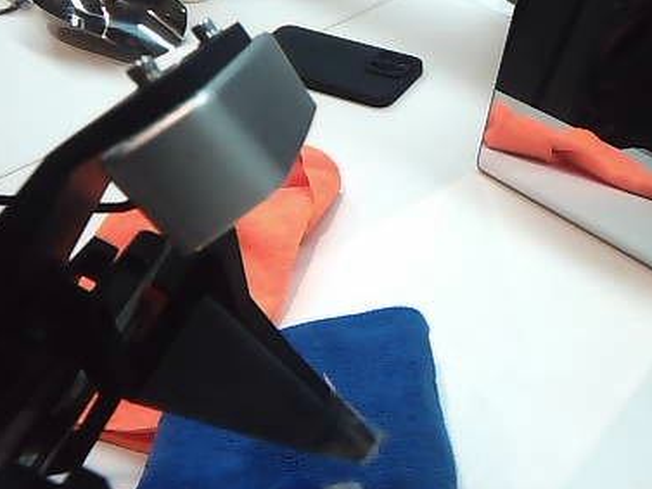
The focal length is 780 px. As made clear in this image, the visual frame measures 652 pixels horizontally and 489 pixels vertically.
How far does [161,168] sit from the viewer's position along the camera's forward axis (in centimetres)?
14.0

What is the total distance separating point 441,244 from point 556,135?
0.111m

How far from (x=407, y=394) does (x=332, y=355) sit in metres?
0.045

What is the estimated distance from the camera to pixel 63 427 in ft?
0.649

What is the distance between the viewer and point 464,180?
1.950 feet

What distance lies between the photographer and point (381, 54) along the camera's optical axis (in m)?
0.728

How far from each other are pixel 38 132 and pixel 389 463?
473 mm

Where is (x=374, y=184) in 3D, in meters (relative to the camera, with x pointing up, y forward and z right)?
(0.046, 0.600, 0.037)

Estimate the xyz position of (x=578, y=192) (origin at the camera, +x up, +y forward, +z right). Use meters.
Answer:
(0.036, 0.536, 0.176)

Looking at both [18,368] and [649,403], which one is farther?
[649,403]

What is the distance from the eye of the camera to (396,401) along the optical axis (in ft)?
1.245

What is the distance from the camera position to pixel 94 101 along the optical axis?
720 millimetres

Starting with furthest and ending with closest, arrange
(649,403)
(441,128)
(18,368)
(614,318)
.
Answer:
(441,128), (614,318), (649,403), (18,368)

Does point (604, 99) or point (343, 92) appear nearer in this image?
point (604, 99)

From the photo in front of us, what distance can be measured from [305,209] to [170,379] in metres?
0.311

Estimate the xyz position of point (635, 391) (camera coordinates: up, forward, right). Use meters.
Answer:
(-0.084, 0.439, 0.176)

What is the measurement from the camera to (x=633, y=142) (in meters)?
0.494

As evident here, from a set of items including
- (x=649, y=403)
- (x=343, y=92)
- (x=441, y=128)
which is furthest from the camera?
(x=343, y=92)

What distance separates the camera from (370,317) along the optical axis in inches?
16.58

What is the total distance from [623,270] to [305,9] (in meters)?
0.471

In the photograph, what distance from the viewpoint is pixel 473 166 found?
0.607m

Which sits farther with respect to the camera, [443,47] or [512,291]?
[443,47]

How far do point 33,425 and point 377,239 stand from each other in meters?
0.384
